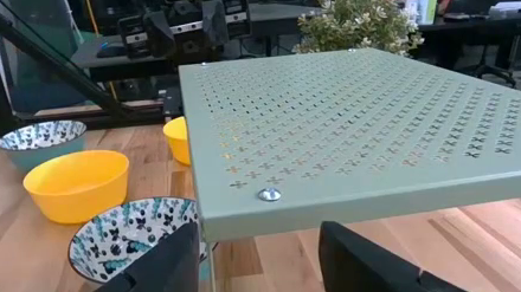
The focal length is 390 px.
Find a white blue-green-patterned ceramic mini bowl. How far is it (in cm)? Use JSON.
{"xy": [39, 136], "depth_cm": 60.0}
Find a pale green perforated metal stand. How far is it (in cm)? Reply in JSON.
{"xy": [379, 136], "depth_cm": 20.8}
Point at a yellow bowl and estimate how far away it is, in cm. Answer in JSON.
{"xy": [177, 134], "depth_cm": 57.3}
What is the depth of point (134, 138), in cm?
67.2
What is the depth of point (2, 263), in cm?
37.7
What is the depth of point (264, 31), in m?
1.081
